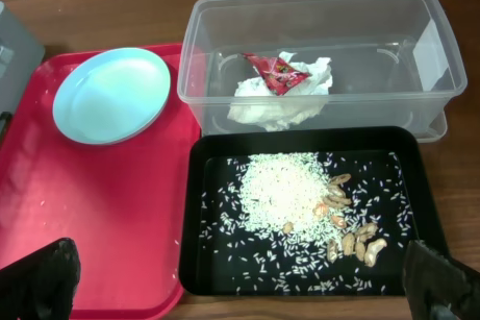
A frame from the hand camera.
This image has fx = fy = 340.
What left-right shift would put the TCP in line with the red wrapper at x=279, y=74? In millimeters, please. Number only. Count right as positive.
49
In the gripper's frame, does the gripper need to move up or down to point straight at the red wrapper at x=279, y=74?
down
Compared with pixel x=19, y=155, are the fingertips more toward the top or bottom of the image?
bottom
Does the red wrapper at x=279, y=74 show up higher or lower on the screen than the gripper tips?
higher
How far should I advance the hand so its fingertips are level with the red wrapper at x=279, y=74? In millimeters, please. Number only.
371
